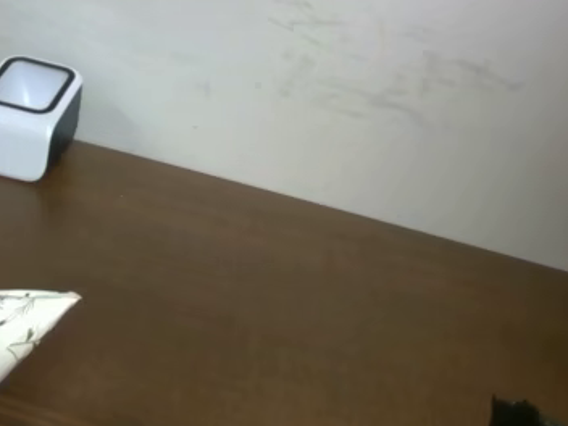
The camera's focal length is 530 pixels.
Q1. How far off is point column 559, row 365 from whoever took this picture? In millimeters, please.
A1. 488 mm

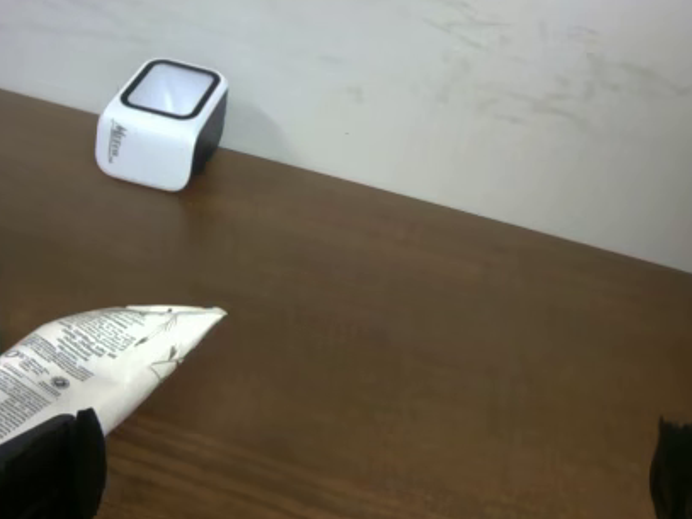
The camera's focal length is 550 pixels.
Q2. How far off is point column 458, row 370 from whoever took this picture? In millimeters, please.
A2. 391 mm

